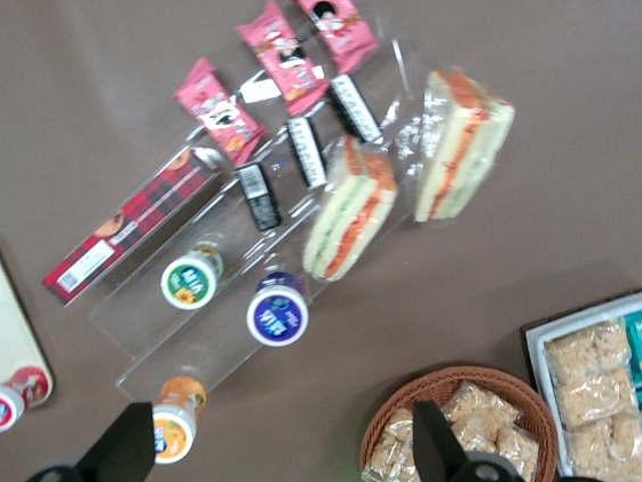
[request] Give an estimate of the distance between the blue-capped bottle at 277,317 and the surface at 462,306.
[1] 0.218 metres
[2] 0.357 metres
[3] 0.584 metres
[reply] [2]
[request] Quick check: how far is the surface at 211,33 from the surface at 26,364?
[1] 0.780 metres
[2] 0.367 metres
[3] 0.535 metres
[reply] [3]
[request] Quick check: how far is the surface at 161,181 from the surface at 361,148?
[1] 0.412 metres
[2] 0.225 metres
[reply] [2]
